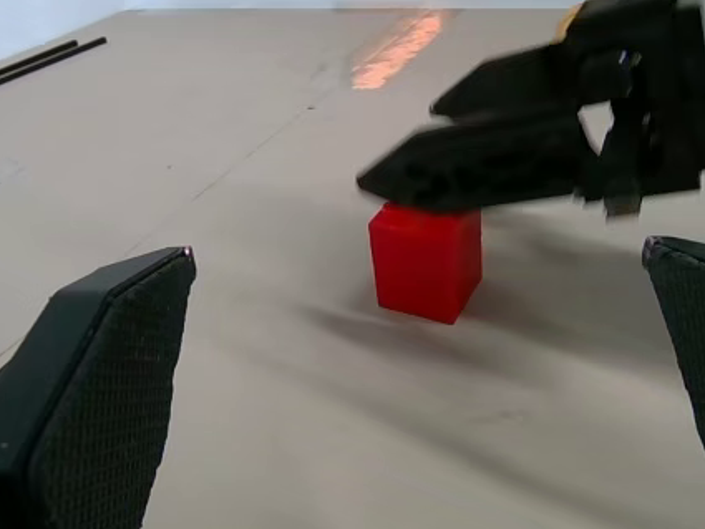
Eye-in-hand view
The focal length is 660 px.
The spot at (103,476) is how far from the camera?
Options: 0.170 meters | 0.109 meters | 0.070 meters | 0.045 meters
-> 0.070 meters
Tell me how far it is between the spot at (103,476) and the spot at (350,363).
Options: 0.078 meters | 0.039 meters | 0.325 meters | 0.160 meters
-> 0.160 meters
depth of the spot at (277,150)
Options: 0.787 meters | 0.384 meters
-> 0.384 meters
